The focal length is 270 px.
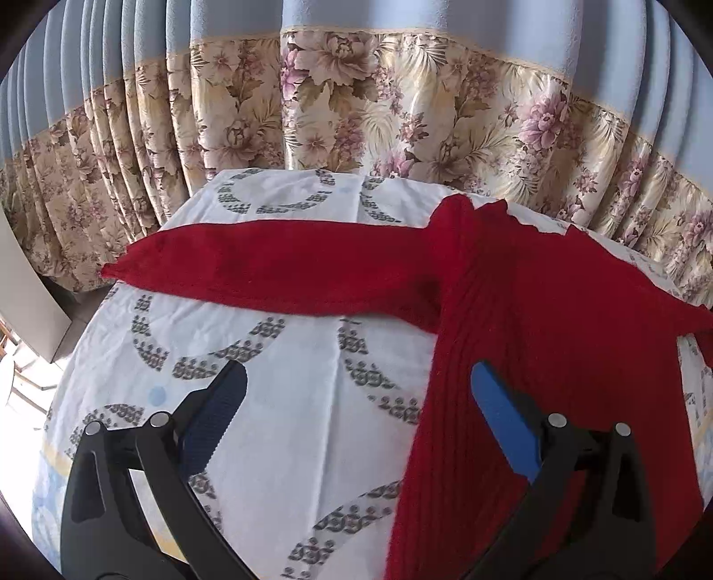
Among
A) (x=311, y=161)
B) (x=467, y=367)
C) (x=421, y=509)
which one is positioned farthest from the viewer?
(x=311, y=161)

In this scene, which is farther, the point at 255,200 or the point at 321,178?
the point at 321,178

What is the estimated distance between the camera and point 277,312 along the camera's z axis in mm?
218

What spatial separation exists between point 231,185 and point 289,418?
335 mm

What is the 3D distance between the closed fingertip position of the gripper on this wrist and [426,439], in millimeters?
68

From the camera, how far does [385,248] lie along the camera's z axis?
265 mm

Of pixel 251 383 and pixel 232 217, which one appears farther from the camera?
pixel 232 217

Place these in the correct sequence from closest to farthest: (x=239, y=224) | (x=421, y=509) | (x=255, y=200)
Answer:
(x=421, y=509) → (x=239, y=224) → (x=255, y=200)

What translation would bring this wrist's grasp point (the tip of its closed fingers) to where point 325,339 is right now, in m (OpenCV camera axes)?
(-0.023, 0.006, 0.073)

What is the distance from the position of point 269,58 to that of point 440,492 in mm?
719

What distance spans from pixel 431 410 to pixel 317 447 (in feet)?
0.24

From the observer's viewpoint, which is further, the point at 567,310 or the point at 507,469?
the point at 567,310

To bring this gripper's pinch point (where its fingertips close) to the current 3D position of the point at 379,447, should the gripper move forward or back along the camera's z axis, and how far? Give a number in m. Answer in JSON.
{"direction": "forward", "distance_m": 0.021}

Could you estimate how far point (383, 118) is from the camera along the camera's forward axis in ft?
1.56

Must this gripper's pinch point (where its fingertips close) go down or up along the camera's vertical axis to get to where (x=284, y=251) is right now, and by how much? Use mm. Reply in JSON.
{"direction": "up", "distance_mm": 67}

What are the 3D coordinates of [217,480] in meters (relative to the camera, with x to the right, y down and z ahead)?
(-0.087, 0.122, 0.124)

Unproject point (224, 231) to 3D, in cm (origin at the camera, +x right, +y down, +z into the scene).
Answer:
(-14.4, -5.9, 27.3)

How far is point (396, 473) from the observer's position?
139 mm

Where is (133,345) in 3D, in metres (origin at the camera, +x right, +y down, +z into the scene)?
(-0.195, 0.053, 0.177)

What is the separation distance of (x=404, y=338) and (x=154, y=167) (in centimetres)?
71.1

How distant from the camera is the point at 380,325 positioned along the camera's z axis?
0.22m

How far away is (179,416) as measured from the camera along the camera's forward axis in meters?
0.07

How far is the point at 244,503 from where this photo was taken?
0.381 feet

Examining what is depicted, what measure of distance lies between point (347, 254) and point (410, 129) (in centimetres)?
30.3

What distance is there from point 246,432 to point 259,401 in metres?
0.02

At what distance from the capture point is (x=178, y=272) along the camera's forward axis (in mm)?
232

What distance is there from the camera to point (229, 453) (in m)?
0.14
